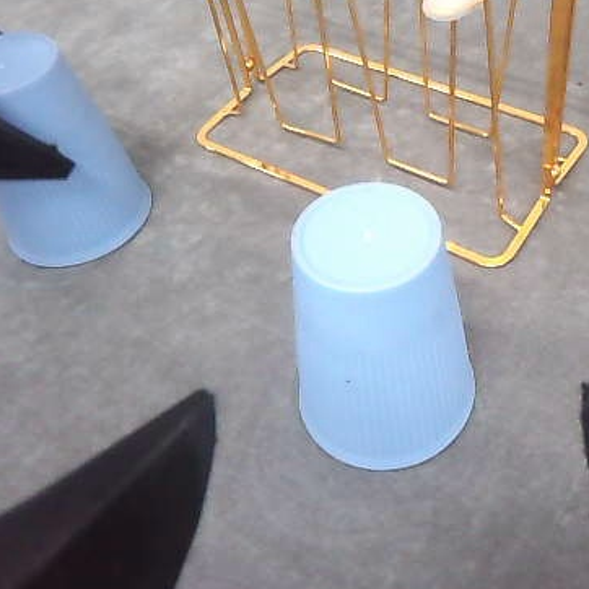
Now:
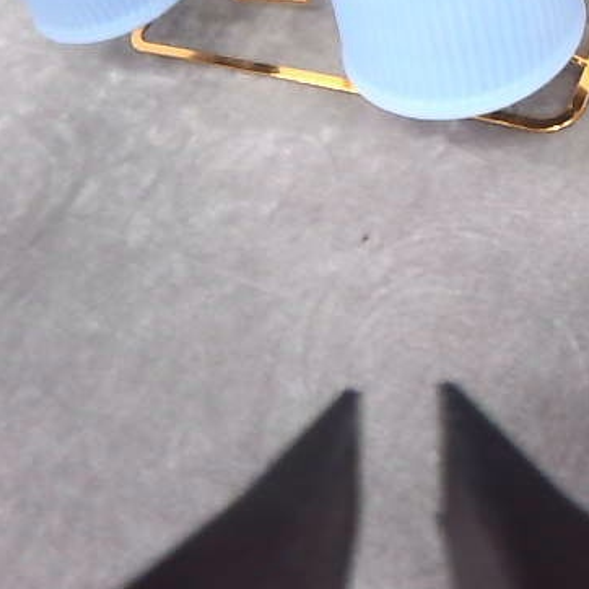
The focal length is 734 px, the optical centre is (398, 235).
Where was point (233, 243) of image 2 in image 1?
[253, 295]
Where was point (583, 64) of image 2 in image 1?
[517, 229]
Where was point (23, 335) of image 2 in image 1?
[80, 330]
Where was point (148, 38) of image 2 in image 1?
[211, 138]
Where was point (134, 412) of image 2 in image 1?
[160, 397]
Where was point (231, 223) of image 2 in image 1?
[254, 282]
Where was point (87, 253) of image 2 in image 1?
[140, 281]
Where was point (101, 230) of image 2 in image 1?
[153, 267]
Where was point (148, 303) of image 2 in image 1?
[183, 325]
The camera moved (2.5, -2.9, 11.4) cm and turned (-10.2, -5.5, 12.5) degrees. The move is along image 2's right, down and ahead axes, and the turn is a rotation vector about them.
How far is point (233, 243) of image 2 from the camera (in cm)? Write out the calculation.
Match in image 1: (253, 295)
Lens distortion: small
Corrected for the turn = (253, 295) rotated by (10.2, 5.5, -12.5) degrees = (327, 187)
Parallax in x = 327 − 233 = 94 px
Pixels from centre = 327 − 398 = -71 px
Depth = (focal length × move right − pixels from centre × move ahead) / parallax = (734 × 2.5 − (-71) × 11.4) / 94 = (1835 − (-809.4)) / 94 = 2644.4 / 94 = 28.1 cm
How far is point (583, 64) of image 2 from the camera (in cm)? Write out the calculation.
Match in image 1: (517, 229)
Lens distortion: small
Corrected for the turn = (517, 229) rotated by (10.2, 5.5, -12.5) degrees = (575, 61)
Parallax in x = 575 − 583 = -8 px, too small to triangulate
Depth by eye ≈ 27.5 cm
